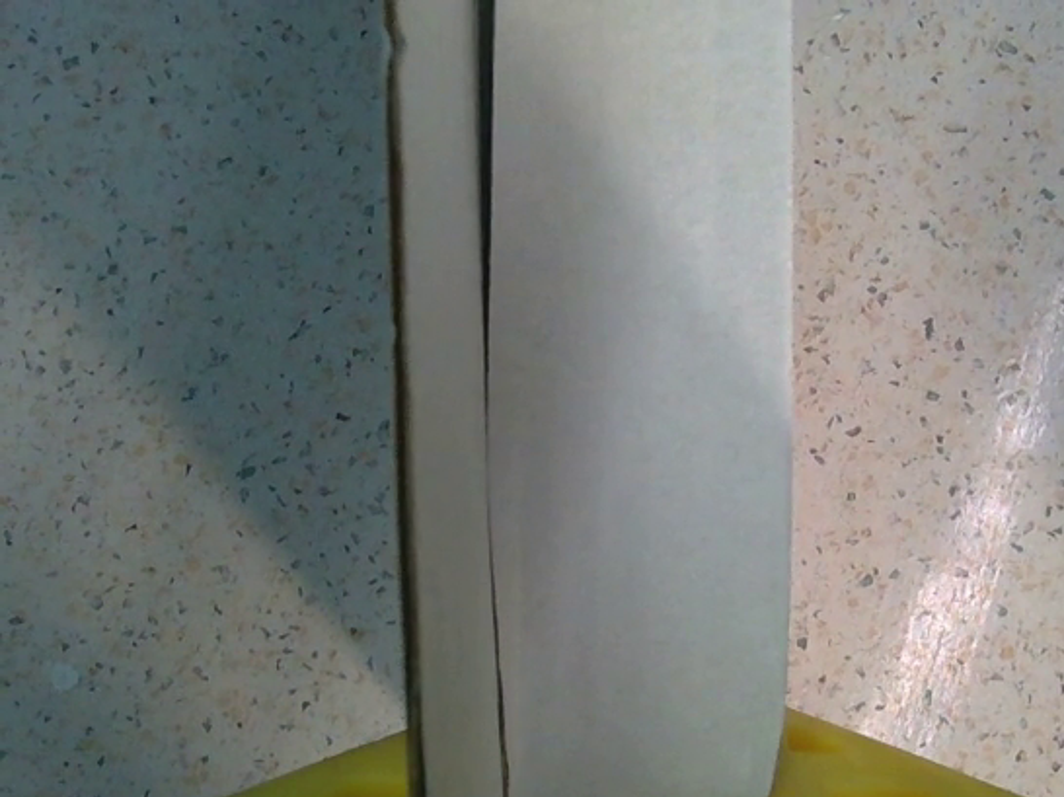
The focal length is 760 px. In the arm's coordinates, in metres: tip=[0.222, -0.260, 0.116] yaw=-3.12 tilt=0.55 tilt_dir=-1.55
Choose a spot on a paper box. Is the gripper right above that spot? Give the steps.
Paper box: pixel (624, 488)
Spot straight below the gripper: (633, 745)
Error right in the image ≈ 0.000 m
Error up in the image ≈ 0.030 m
Image right, in the arm's axes = (cos(yaw), sin(yaw)) = (cos(-3.12), sin(-3.12)) = (-1.000, -0.022)
Image up, in the arm's axes = (-sin(yaw), cos(yaw)) = (0.022, -1.000)
Move = error right × image right + error up × image up = 0.000 × (-1.000, -0.022) + 0.030 × (0.022, -1.000) = (0.001, -0.030) m
New position = tip + move = (0.222, -0.260) + (0.001, -0.030) = (0.223, -0.290) m
Length of the move = √(0.001² + (-0.030)²) = 0.030 m
Lined up (within 0.02 m)? 0.030 ≥ 0.02, so no
